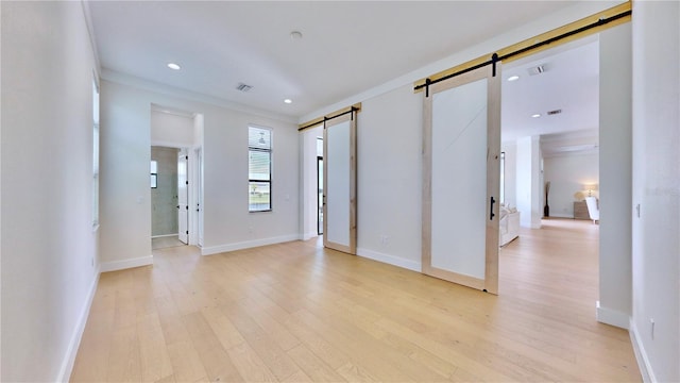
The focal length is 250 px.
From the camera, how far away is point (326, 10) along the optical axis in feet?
7.97

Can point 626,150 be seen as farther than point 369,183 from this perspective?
No

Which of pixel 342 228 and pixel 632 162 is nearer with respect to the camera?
pixel 632 162

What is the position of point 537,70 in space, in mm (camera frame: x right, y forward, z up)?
(2914, 3697, 1783)

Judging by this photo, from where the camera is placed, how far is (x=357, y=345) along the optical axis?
6.33 ft

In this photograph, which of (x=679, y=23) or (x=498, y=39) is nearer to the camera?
(x=679, y=23)

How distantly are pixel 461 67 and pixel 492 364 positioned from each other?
124 inches

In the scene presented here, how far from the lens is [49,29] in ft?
4.67

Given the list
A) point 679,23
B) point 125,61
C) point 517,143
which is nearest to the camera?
point 679,23

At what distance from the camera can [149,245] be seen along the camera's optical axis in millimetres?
4059

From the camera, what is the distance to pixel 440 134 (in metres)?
3.40

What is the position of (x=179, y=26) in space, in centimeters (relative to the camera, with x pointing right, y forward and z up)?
(-170, 264, 174)

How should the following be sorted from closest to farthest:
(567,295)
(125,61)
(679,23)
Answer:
(679,23), (567,295), (125,61)

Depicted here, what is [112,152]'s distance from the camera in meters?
3.71

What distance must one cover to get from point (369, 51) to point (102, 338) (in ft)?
12.9

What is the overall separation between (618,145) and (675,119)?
4.15ft

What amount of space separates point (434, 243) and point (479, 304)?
0.98m

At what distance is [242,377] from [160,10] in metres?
3.25

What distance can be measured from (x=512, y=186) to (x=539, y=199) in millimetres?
830

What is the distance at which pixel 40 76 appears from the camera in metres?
1.29

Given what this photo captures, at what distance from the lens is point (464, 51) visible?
3145mm

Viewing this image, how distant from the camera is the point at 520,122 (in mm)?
6527

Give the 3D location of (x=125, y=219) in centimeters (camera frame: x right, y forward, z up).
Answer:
(-331, 387, -44)
